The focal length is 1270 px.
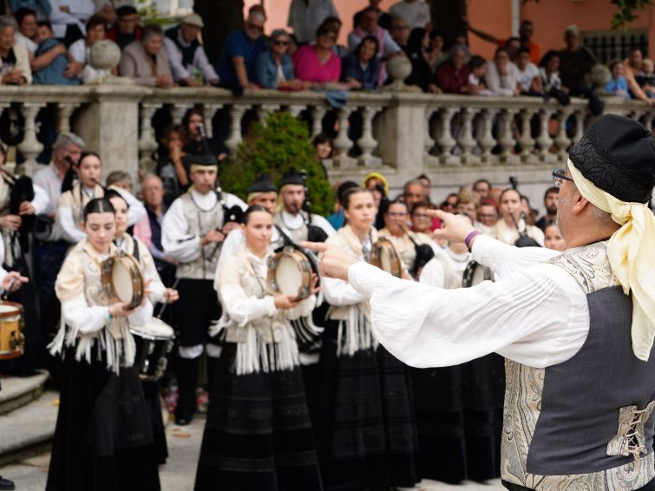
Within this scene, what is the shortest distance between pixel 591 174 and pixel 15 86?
7.38 m

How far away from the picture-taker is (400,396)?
8.27m

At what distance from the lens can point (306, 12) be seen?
13.5 metres

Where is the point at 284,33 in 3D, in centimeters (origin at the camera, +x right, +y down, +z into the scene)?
(-41, -205, 1225)

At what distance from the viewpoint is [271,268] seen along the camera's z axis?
296 inches

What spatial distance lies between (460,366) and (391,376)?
0.59 meters

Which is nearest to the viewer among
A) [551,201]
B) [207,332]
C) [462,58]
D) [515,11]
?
[207,332]

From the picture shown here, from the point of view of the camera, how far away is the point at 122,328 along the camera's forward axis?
7.17 meters

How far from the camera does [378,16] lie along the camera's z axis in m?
14.2

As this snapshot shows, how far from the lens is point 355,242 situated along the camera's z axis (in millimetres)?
8230

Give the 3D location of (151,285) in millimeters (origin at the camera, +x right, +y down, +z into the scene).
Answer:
(-1064, 244, 7639)

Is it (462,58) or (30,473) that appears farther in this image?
(462,58)

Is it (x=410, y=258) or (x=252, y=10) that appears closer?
(x=410, y=258)

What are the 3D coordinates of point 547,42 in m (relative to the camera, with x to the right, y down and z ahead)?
(4.17, -3.85, 24.01)

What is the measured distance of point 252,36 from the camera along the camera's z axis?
39.2ft

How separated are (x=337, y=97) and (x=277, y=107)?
783 millimetres

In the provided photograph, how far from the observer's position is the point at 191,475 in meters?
8.21

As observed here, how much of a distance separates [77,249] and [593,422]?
13.8 feet

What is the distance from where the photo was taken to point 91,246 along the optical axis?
7.26 metres

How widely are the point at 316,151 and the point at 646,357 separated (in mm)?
7601

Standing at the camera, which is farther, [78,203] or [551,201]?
[551,201]

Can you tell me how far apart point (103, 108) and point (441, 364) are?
7.45 meters

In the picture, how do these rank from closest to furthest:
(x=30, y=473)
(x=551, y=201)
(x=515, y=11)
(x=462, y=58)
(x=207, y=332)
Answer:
(x=30, y=473)
(x=207, y=332)
(x=551, y=201)
(x=462, y=58)
(x=515, y=11)
